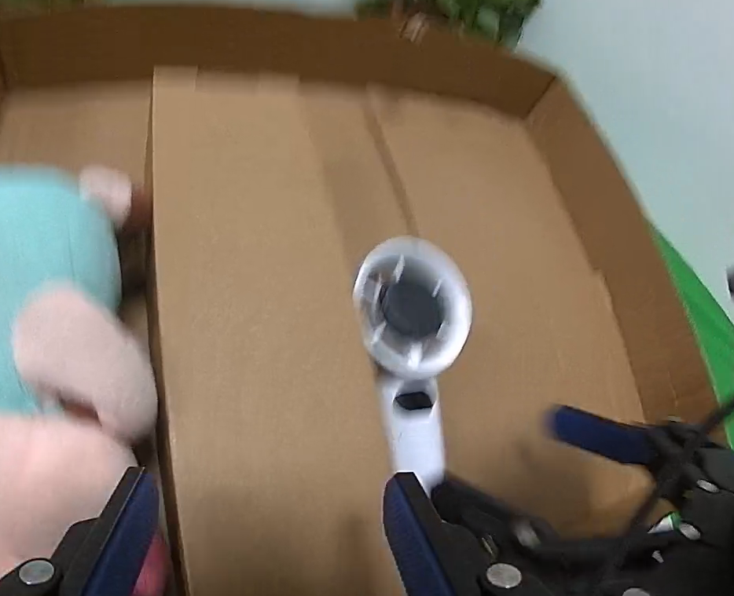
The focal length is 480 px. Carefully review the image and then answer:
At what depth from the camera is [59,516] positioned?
3.87 inches

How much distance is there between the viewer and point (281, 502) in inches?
5.76

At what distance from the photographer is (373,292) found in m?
0.21

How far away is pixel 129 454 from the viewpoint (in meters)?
0.13

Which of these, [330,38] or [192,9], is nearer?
[192,9]

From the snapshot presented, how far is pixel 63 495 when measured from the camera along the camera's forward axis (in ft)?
0.33

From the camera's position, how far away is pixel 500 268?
0.33 m

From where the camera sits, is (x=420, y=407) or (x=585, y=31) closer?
(x=420, y=407)

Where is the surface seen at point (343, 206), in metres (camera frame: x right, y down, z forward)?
(-0.014, -0.058, 0.304)

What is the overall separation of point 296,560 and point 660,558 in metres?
0.12

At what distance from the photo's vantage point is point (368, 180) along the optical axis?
0.32 meters

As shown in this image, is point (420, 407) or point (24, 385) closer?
point (24, 385)

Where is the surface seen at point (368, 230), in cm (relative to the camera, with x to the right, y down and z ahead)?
(0.2, -4.2, 30.3)

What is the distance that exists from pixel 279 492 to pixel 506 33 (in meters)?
1.08

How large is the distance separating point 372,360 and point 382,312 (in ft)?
0.07

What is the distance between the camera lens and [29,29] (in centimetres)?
21.8

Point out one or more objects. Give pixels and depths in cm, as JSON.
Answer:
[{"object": "wide cardboard box", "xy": [266, 23], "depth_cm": 28.7}, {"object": "tall cardboard divider", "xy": [257, 319], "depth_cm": 17.4}]

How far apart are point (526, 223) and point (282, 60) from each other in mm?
220
